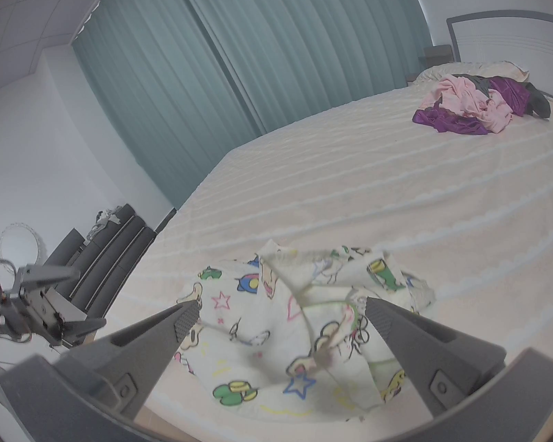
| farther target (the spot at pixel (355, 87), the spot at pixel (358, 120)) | the spot at pixel (355, 87) |
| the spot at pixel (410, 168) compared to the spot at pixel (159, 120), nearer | the spot at pixel (410, 168) |
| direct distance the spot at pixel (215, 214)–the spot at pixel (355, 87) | 152 cm |
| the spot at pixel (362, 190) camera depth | 32 cm |
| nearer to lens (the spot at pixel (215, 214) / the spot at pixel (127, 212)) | the spot at pixel (215, 214) |
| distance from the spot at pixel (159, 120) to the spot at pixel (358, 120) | 190 cm |
